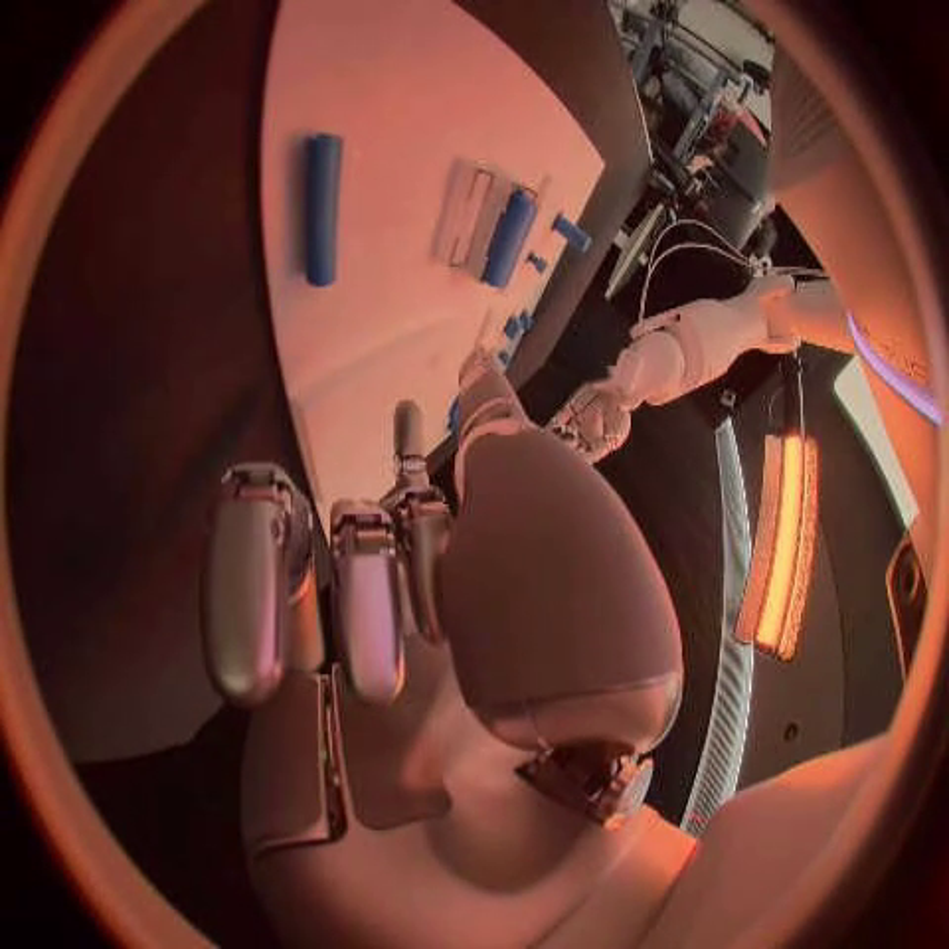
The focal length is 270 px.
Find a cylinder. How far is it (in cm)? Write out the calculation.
Location: (511, 236)
Edge pixels: (491, 283), (528, 190)
Span in pixels = √((528 − 491)² + (283 − 190)²) = 100 px
Real span ≈ 6.5 cm
Depth = focal length × real span ÷ span in pixels = 270 × 6.5 ÷ 100 = 17.6 cm
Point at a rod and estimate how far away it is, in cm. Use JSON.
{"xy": [317, 208], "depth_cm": 7.2}
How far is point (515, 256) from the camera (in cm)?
17.5
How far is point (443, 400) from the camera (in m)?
0.337
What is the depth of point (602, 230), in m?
0.410
